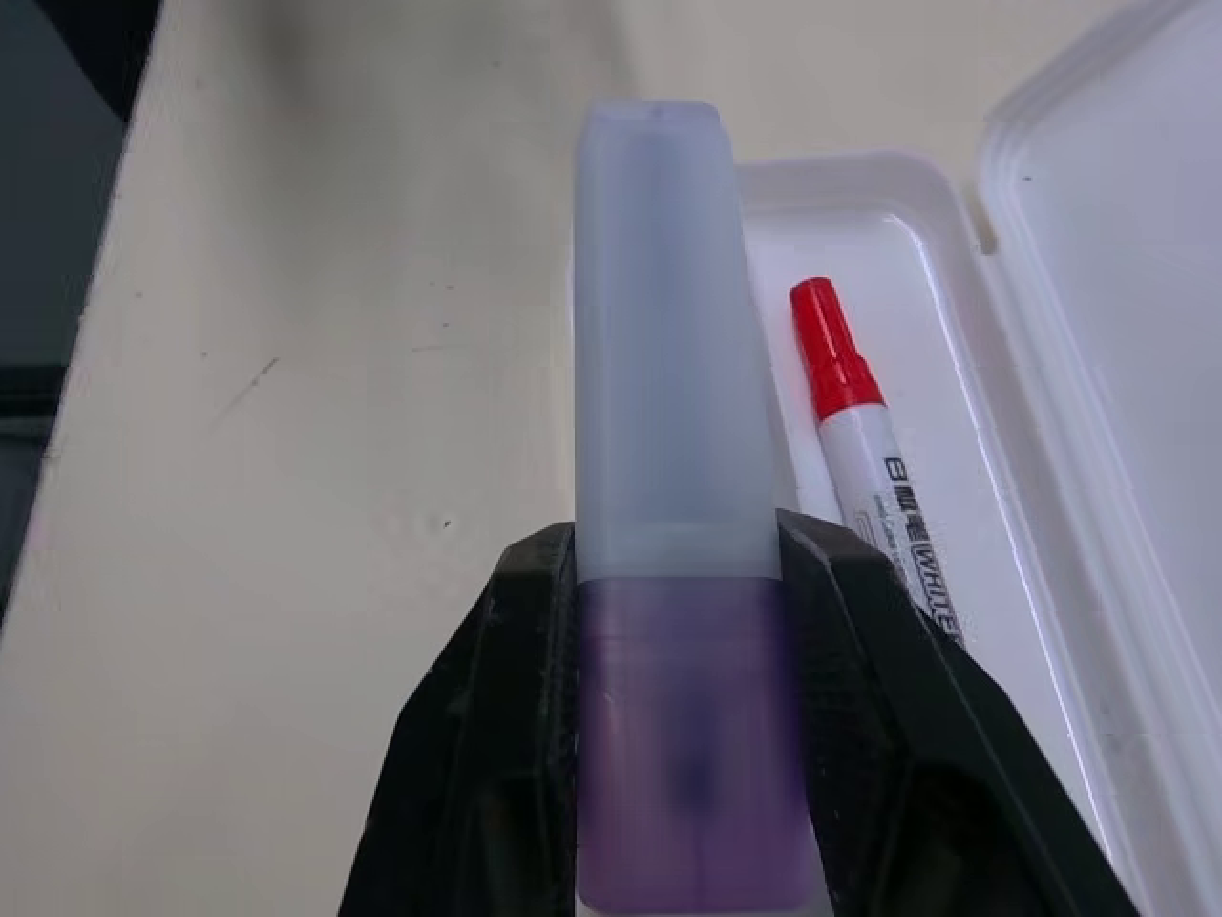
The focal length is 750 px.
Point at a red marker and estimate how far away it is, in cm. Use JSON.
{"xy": [871, 482], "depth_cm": 15.0}
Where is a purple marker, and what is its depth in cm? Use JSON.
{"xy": [694, 822], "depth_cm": 7.7}
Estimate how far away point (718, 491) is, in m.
0.09
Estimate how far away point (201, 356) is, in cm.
16.7
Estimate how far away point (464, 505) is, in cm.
15.5
